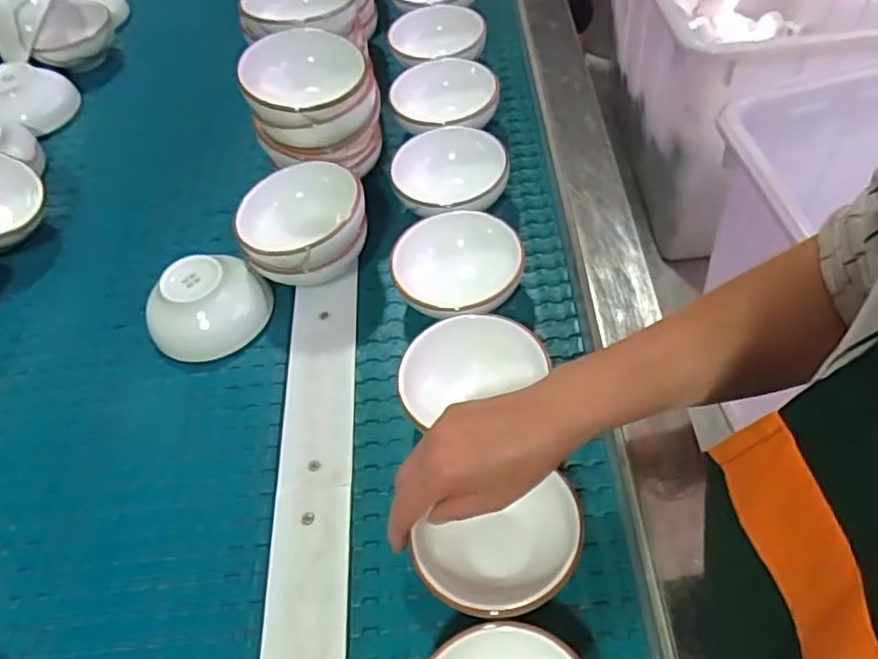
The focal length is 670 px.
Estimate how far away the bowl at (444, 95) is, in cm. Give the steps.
Edge pixels: (388, 99), (499, 90)
True size: about 11.5 cm
Size in the image = sqrt((499 - 388)^2 + (99 - 90)^2) = 111 px
Distance from the camera = focal length * true size / size in the image = 670 * 11.5 / 111 = 69.4 cm
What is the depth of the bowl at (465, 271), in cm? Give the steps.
Edge pixels: (390, 262), (525, 262)
True size: about 11.5 cm
Size in the image = 525 - 390 = 135 px
Distance from the camera = focal length * true size / size in the image = 670 * 11.5 / 135 = 57.1 cm
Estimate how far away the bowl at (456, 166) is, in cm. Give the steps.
Edge pixels: (389, 171), (509, 171)
True size: about 11.2 cm
Size in the image = 509 - 389 = 120 px
Distance from the camera = focal length * true size / size in the image = 670 * 11.2 / 120 = 62.5 cm
